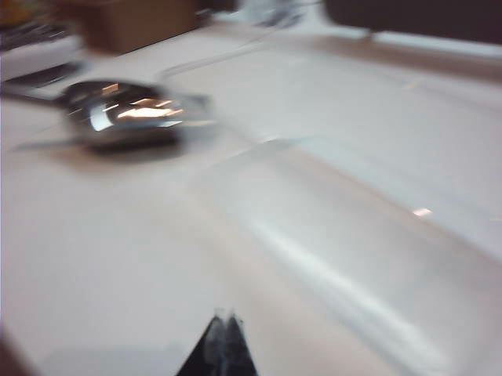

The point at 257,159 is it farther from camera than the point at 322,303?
Yep
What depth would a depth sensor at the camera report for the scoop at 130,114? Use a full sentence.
The scoop at 130,114 sits 0.388 m from the camera.
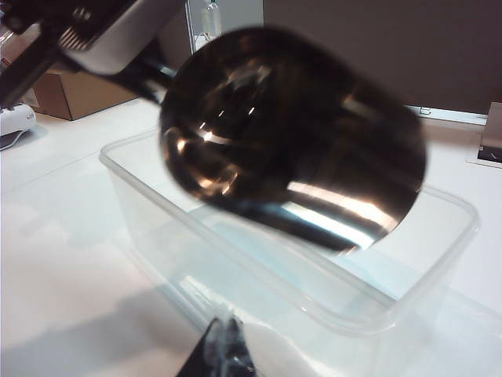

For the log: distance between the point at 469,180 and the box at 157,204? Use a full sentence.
The direct distance between the point at 469,180 and the box at 157,204 works out to 0.383 m.
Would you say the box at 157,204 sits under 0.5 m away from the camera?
Yep
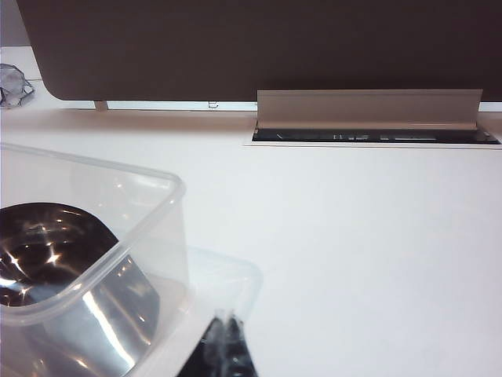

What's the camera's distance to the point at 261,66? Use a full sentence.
The point at 261,66 appears at a camera distance of 0.595 m.
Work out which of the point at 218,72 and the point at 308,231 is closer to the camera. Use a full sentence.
Comparing how far the point at 218,72 and the point at 308,231 are from the camera, the nearer is the point at 308,231.
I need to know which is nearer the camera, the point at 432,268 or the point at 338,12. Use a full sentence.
In the depth comparison of the point at 432,268 and the point at 338,12, the closer one is the point at 432,268.
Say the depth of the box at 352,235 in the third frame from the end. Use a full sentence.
The box at 352,235 in the third frame from the end sits 0.283 m from the camera.
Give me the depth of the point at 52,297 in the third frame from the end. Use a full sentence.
The camera sees the point at 52,297 in the third frame from the end at a depth of 0.256 m.
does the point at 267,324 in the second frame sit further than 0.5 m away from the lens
Nope
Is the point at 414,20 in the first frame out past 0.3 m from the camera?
Yep
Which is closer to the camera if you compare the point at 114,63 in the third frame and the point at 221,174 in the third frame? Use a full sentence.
Looking at the point at 114,63 in the third frame and the point at 221,174 in the third frame, what sits nearer the lens is the point at 221,174 in the third frame.
